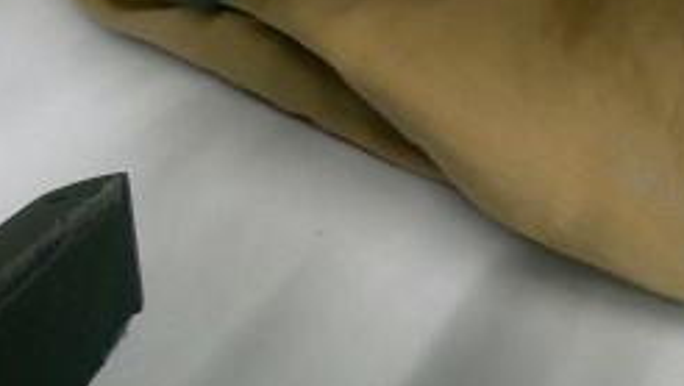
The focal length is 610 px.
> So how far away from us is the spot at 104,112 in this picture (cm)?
15 cm
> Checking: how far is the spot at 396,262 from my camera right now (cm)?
14 cm
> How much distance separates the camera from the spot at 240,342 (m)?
0.13 m
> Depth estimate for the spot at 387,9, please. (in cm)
15 cm
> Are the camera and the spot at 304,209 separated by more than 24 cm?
no
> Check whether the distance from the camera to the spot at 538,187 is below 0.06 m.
no
